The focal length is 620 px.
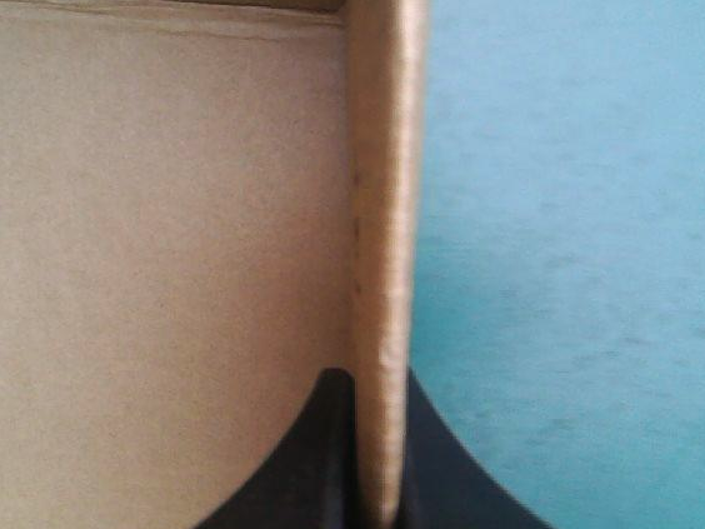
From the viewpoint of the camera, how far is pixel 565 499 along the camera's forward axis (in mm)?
184

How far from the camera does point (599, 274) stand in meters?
0.17

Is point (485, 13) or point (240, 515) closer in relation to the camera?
point (240, 515)

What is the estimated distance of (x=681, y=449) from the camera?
182mm

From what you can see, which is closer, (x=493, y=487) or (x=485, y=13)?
(x=493, y=487)

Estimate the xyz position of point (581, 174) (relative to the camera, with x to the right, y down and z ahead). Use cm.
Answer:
(6.4, -2.5, 17.1)

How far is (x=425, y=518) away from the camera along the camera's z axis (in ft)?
0.23

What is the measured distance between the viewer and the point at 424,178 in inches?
6.74

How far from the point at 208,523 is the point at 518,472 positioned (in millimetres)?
133

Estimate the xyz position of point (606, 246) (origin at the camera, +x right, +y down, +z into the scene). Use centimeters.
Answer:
(7.1, -0.5, 17.4)

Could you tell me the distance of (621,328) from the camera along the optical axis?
17.7 cm

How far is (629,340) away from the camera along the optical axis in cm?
17.7

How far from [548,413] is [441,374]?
0.03 m

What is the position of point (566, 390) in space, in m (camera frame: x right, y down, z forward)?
(0.062, 0.036, 0.179)

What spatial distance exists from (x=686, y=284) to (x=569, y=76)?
6.7cm

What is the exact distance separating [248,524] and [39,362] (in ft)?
0.40

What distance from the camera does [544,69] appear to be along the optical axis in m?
0.17

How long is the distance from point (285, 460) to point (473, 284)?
0.10 meters

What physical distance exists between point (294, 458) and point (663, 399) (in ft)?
0.44

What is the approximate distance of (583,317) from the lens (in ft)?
0.58
